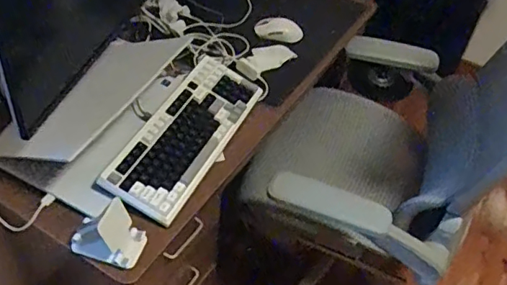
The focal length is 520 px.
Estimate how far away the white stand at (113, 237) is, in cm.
83.3
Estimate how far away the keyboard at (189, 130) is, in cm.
98.3
